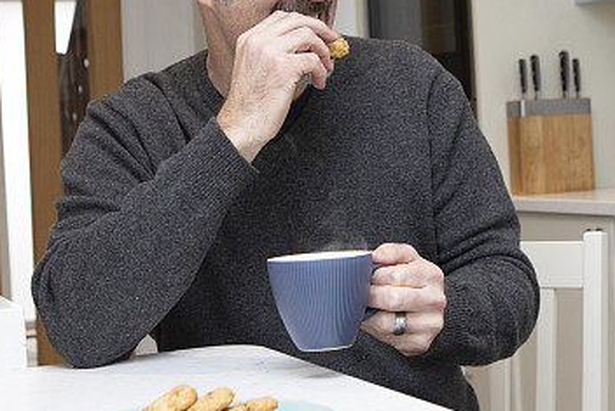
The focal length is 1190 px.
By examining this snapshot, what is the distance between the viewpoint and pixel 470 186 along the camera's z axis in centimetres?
143

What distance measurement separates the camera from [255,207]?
54.8 inches

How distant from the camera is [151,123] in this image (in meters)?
1.43

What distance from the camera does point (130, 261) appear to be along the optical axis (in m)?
1.14

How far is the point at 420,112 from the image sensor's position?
4.77 feet

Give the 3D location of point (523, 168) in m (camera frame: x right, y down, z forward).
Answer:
(0.58, -0.10, 3.16)

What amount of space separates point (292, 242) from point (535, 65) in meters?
1.89

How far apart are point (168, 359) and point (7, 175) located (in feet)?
11.3

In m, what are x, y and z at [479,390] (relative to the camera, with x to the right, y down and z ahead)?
(0.45, 0.48, 3.14)

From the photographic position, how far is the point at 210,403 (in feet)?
2.54

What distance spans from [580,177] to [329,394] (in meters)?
2.37

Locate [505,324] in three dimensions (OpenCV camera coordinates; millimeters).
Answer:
(217, 130, 1306)

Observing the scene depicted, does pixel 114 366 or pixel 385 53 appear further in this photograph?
pixel 385 53

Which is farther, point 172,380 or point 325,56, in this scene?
point 325,56

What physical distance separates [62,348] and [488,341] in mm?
446

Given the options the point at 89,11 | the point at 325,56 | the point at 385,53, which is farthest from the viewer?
the point at 89,11

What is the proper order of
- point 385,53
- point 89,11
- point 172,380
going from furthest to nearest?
point 89,11 > point 385,53 > point 172,380

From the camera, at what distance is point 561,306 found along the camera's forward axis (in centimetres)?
269

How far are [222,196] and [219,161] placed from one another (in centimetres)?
3

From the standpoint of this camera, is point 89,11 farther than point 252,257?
Yes

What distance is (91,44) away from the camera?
4.51 m

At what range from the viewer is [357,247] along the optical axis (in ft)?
4.59

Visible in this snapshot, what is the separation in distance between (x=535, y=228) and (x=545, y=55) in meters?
0.53
